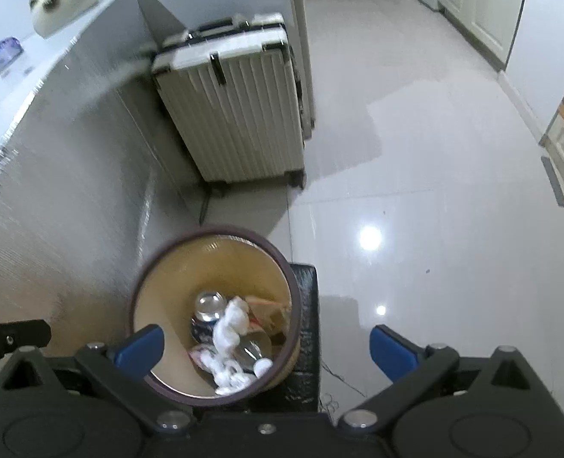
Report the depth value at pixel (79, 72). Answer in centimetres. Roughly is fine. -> Roughly 42 cm.
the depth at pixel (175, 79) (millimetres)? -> That's 686 mm.
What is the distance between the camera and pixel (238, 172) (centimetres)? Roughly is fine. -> About 102 cm.
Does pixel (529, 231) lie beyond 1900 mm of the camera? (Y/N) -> N
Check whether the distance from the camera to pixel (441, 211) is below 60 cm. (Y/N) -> N
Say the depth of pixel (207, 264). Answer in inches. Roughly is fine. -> Looks like 20 in.
